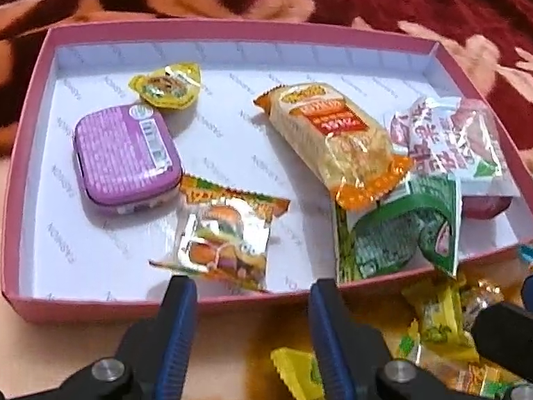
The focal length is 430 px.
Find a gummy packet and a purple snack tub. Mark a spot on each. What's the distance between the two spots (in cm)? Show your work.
Gummy packet: pixel (222, 233), depth: about 17.4 cm
Purple snack tub: pixel (126, 158), depth: about 19.4 cm
Gap across the image: about 5.7 cm
Depth gap = 19.4 - 17.4 = 2.0 cm
Total distance = sqrt(gap across the image^2 + depth gap^2) = sqrt(5.7^2 + 2.0^2) = 6.0 cm
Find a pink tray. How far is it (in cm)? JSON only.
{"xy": [71, 261], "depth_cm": 17.7}
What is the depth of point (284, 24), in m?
0.267
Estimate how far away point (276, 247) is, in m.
0.200
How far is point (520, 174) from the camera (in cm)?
22.9
